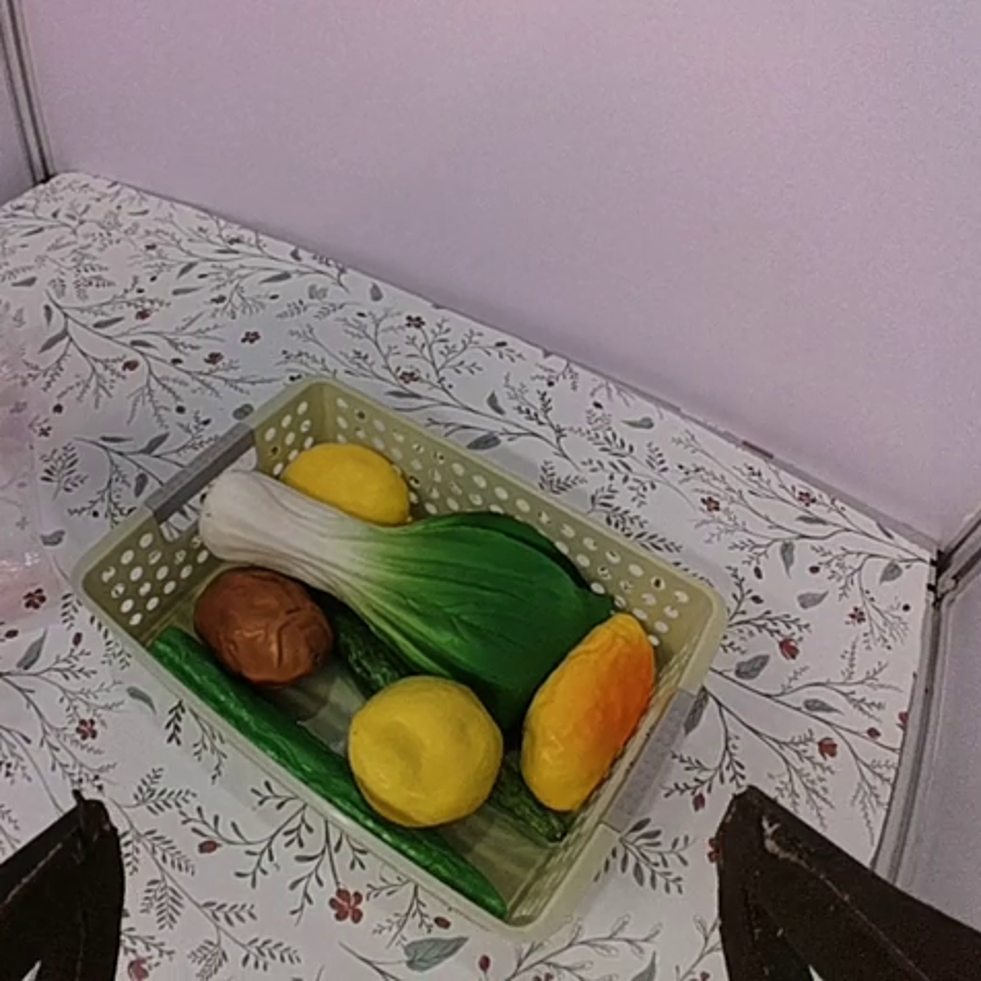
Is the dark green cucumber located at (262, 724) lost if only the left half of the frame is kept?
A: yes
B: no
B

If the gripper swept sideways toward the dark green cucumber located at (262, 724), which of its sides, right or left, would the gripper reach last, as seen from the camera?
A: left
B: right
A

